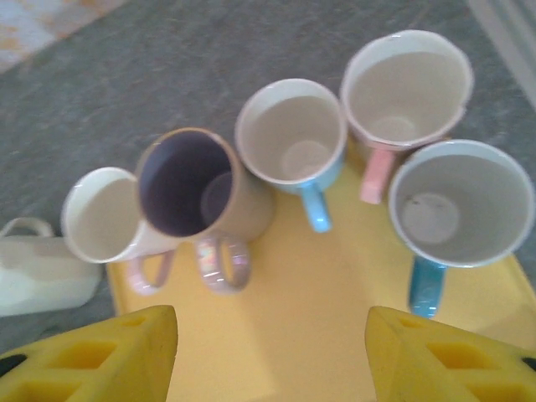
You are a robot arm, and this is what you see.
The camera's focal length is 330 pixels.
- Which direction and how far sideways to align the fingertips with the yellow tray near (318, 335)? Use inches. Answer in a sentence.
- Laterally, the yellow tray near (318, 335) lies away from the gripper tips by 1.7 inches to the right.
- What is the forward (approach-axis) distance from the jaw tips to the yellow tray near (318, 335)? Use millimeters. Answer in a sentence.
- The yellow tray near (318, 335) lies ahead of the gripper tips, along the gripper axis, by 152 millimeters.
